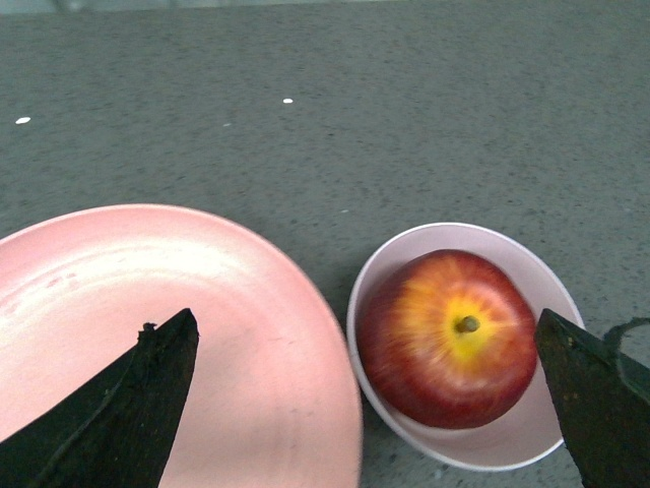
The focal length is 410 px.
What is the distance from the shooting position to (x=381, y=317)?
182 millimetres

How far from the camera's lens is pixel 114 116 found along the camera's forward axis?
0.293 metres

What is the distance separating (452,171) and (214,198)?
17.4 cm

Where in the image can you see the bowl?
(508, 438)

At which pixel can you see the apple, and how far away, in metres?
(447, 337), 0.167 metres

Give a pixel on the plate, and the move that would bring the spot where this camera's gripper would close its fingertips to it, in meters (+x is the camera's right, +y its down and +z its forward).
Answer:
[204, 295], offset (-0.077, 0.006, 0.124)

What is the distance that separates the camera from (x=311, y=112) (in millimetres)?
316

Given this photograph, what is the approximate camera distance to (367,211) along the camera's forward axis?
277mm

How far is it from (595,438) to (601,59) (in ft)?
1.455

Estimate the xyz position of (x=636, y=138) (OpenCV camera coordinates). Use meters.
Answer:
(0.269, -0.096, 0.346)

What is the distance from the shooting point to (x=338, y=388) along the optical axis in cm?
19.5

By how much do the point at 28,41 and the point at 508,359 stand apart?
0.407 metres

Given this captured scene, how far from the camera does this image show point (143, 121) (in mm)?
293

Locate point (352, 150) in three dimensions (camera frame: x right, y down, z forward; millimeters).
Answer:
(21, -74, 301)

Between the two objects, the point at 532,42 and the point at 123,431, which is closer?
the point at 123,431

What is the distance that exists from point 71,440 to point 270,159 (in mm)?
247

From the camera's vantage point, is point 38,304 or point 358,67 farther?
point 358,67

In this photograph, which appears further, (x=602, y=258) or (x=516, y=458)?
(x=602, y=258)

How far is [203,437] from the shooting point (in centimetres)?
19.6

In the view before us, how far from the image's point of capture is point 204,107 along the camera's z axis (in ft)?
1.003
